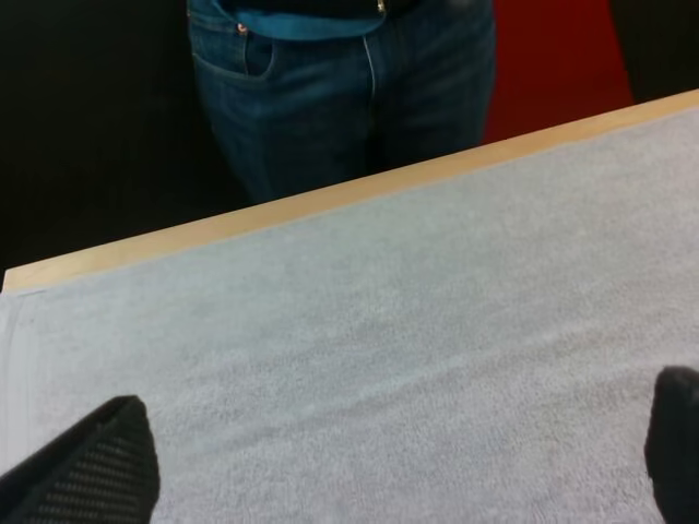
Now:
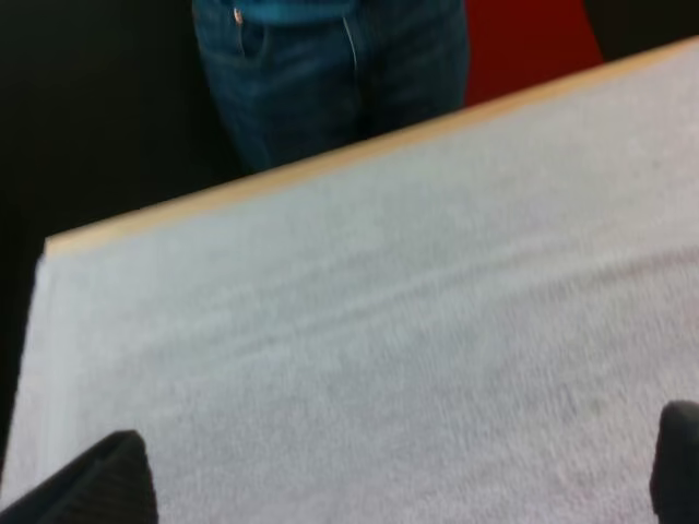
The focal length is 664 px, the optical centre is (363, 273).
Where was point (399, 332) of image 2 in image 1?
[420, 434]
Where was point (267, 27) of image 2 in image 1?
[276, 43]
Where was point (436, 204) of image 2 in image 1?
[462, 267]
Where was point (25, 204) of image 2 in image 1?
out of view
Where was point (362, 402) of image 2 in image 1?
out of view
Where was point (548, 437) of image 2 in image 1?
out of view
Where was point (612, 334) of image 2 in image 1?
hidden
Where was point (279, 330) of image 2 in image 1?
[278, 417]
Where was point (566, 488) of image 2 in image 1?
out of view
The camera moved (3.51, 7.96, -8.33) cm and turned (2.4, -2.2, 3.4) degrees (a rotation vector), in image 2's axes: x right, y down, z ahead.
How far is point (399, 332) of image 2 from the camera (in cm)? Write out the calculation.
Same point in image 1: (420, 434)
Lens distortion: small
With the camera's turn undone = (420, 434) rotated by (-2.4, 2.2, -3.4) degrees = (457, 460)
Shift in y = 460 − 332 = 128 px
Pixels from centre = 460 − 273 = 187 px
Depth = (focal length × move down − pixels from centre × move ahead) ÷ shift = (664 × 7.96 − 187 × (-8.33)) ÷ 128 = (5285.44 − (-1557.71)) ÷ 128 = 6843.15 ÷ 128 = 53.5 cm
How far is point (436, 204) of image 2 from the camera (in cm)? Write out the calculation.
Same point in image 1: (462, 267)
Lens distortion: small
With the camera's turn undone = (462, 267) rotated by (-2.4, 2.2, -3.4) degrees = (489, 288)
Shift in y = 288 − 204 = 84 px
Pixels from centre = 288 − 273 = 15 px
Depth = (focal length × move down − pixels from centre × move ahead) ÷ shift = (664 × 7.96 − 15 × (-8.33)) ÷ 84 = (5285.44 − (-124.95)) ÷ 84 = 5410.39 ÷ 84 = 64.4 cm
